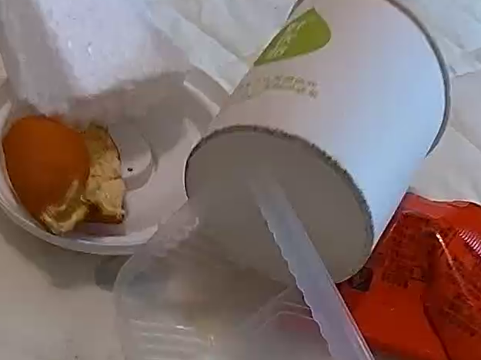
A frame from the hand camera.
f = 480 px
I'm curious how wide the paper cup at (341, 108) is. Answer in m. Approximately 0.051 m.
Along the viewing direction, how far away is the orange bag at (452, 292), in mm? 125 mm or so.
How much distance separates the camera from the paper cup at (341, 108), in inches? Its depth is about 4.2 in.
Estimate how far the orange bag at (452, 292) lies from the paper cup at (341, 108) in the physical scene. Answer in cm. I'd say 6.0 cm.
